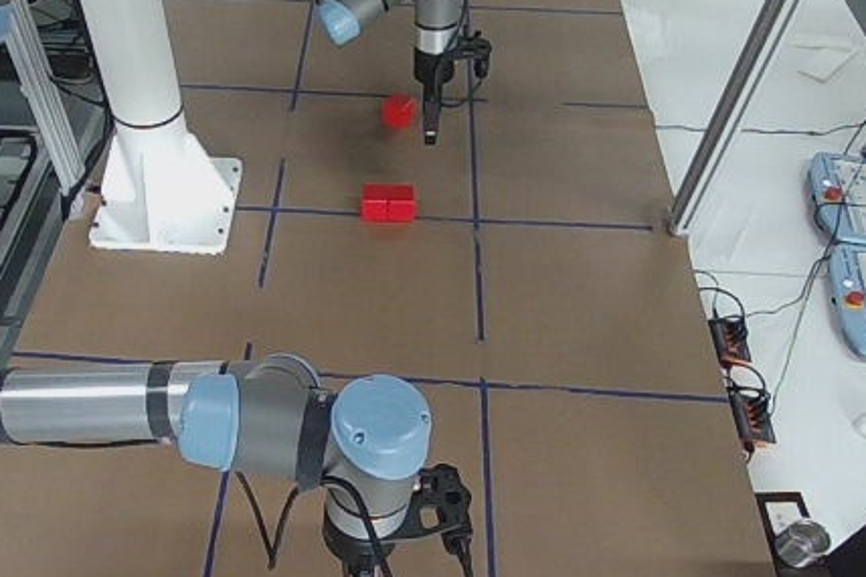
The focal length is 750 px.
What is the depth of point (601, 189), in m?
1.52
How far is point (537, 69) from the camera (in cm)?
177.1
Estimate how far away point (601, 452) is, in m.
1.16
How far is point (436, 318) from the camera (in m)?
1.32
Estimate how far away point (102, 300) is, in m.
1.35
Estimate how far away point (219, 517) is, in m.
1.10
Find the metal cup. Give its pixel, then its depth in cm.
(800, 545), 108.5 cm
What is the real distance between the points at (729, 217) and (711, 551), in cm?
88.2
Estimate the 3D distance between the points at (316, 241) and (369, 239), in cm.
10.2
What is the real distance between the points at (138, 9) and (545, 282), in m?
0.81
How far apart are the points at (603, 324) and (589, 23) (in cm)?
101.0
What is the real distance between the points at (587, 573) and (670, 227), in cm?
74.6
